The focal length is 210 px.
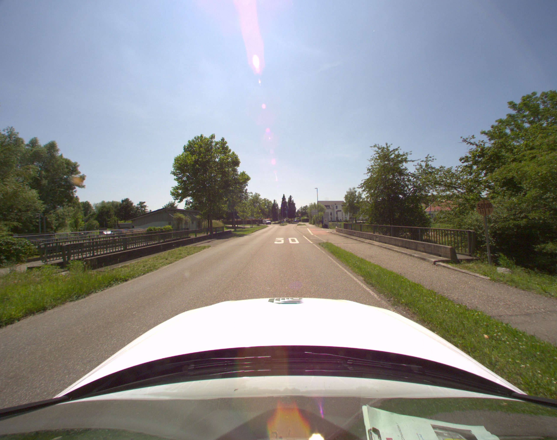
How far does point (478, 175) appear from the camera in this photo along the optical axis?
29.1ft

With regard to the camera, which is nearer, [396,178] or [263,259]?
[263,259]

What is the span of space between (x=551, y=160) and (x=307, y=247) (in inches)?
333

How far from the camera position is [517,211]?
676cm

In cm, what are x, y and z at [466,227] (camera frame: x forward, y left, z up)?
(821, -751, -29)

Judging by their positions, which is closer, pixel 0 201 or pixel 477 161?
pixel 477 161

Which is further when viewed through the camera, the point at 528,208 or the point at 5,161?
the point at 5,161

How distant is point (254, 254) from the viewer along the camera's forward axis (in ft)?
29.3

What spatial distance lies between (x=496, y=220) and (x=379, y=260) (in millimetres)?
3919

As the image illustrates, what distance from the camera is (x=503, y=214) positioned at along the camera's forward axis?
656 cm

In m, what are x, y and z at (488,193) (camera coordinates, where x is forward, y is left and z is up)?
(9.77, -9.99, 1.27)

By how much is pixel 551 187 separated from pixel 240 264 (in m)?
9.92

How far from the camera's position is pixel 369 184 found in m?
19.5

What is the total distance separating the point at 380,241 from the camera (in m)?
11.9

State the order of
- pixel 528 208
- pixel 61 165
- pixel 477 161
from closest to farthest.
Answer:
pixel 528 208
pixel 477 161
pixel 61 165

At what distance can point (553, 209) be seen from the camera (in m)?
5.39

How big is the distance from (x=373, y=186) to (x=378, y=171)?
9.08 feet

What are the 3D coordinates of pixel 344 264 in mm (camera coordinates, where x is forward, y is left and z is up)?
(6829, -2180, -1447)

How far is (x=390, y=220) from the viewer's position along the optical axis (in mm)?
19536

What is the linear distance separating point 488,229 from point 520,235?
0.94 m

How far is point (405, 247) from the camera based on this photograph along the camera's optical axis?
373 inches

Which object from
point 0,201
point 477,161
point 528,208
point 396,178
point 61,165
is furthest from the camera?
point 61,165

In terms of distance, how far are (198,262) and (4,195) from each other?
72.8 feet
